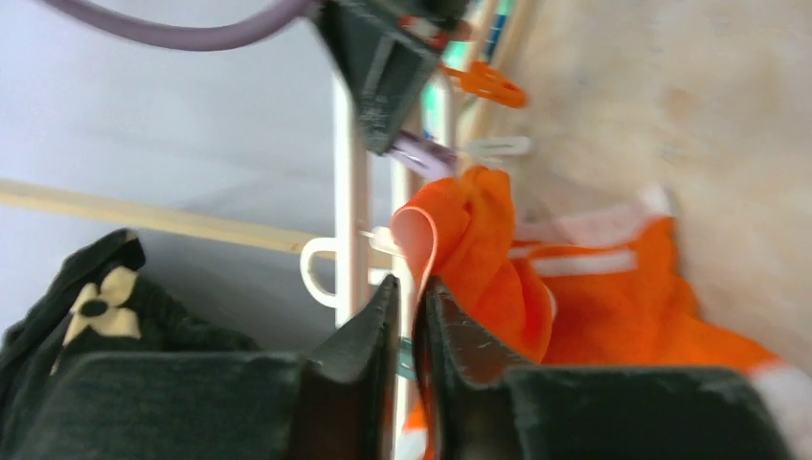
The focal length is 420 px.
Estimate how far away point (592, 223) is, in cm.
24.1
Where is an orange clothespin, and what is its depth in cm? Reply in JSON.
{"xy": [483, 81], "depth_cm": 31.6}
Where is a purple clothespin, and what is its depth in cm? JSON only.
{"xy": [430, 158], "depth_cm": 23.8}
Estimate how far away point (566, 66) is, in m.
0.297
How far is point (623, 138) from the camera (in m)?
0.231
